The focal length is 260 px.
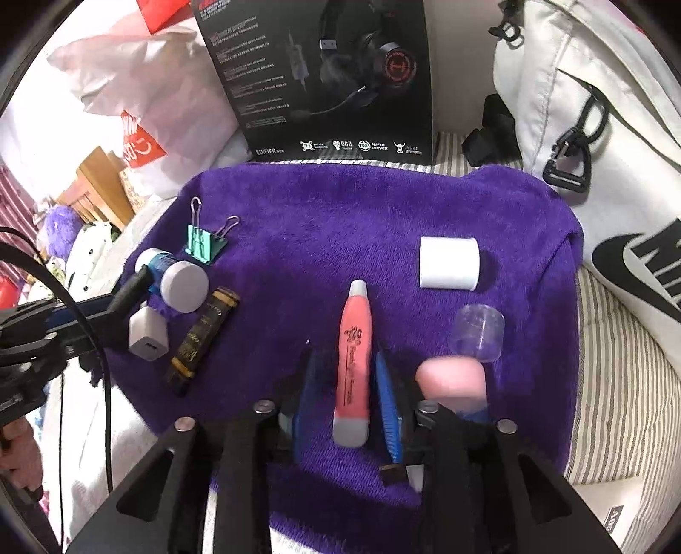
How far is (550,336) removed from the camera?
3.99 inches

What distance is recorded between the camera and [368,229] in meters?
0.179

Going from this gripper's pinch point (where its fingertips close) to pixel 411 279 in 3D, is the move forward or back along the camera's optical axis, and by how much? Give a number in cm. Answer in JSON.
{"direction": "forward", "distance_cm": 2.3}

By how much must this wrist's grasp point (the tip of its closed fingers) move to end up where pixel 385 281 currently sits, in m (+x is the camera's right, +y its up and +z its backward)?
(0.023, 0.042, -0.027)

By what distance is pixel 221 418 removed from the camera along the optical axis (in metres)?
0.128

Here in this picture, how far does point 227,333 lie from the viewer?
0.516 feet

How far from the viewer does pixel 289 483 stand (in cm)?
10.3

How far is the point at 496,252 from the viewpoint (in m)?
0.145

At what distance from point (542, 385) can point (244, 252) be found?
8.45 inches

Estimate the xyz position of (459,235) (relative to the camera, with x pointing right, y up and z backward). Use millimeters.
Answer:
(74, 35, -157)

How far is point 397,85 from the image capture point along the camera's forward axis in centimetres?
16.1

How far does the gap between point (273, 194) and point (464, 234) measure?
15.5 centimetres

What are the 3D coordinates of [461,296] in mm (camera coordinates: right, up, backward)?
(66, -4, -139)

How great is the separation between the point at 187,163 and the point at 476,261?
0.313 metres

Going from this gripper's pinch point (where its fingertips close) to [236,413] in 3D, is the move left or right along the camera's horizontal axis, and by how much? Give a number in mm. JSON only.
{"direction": "left", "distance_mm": 64}

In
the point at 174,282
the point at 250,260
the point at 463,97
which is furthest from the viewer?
the point at 463,97

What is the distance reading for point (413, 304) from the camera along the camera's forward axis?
0.144 meters

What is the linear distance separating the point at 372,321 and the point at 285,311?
0.181 feet

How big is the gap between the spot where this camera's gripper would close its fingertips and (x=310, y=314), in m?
0.040

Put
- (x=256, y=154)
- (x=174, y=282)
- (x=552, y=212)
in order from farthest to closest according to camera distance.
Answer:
(x=256, y=154) > (x=174, y=282) > (x=552, y=212)

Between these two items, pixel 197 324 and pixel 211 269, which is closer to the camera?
pixel 197 324

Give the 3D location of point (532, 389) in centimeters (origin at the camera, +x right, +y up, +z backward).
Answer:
(9.2, -4.9, -9.8)

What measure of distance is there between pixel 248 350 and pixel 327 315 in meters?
0.053

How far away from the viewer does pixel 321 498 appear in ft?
0.320

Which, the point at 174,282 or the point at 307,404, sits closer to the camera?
the point at 307,404

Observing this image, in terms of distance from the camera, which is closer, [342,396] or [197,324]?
[342,396]

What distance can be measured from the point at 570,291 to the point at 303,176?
7.66 inches
